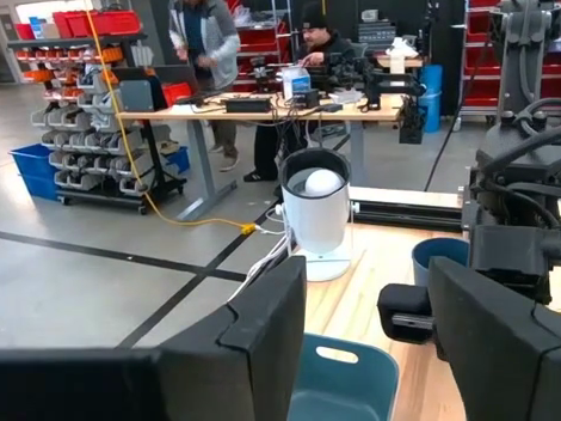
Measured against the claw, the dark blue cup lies right.
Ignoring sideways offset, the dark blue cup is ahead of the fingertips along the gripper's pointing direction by 0.346 m.
